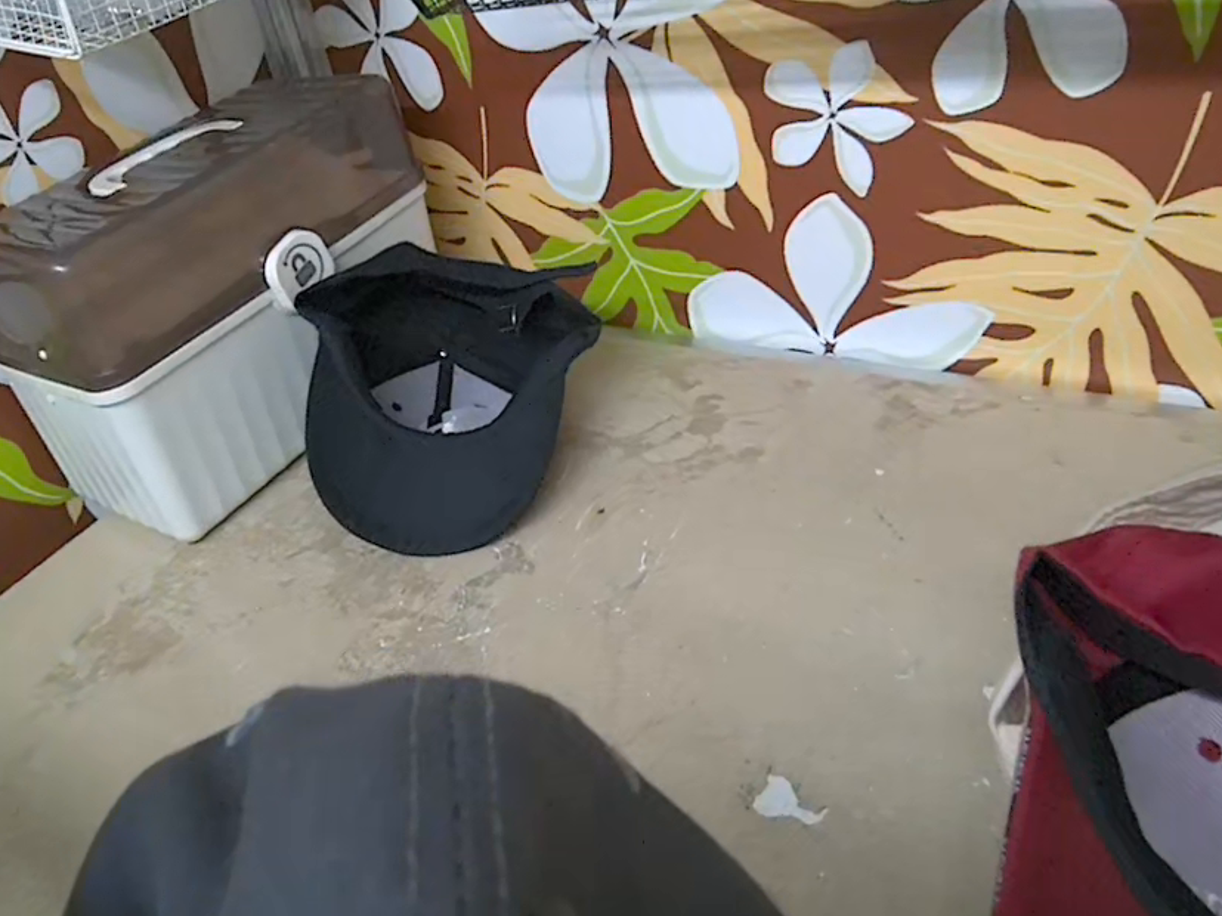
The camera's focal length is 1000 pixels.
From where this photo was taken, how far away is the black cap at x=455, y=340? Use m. Close to 0.777 metres.
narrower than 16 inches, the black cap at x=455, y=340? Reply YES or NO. YES
